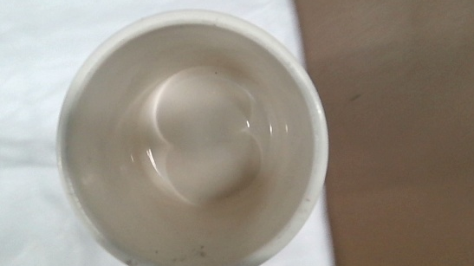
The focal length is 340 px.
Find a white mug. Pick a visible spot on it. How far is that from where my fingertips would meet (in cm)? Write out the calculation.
Where the fingertips would meet: pixel (201, 258), depth ≈ 16.4 cm
White mug: pixel (193, 131), depth ≈ 18.1 cm
Forward = object depth - fingertip depth = 18.1 - 16.4 = 1.7 cm
Right of the fingertips ≈ -0.6 cm
Down from the fingertips ≈ -6.3 cm
Total distance = √(forward² + right² + down²) = √(1.7² + (-0.6)² + (-6.3)²) = 6.6 cm
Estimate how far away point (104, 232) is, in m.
0.123
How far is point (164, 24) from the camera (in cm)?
11.4
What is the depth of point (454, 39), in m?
0.288
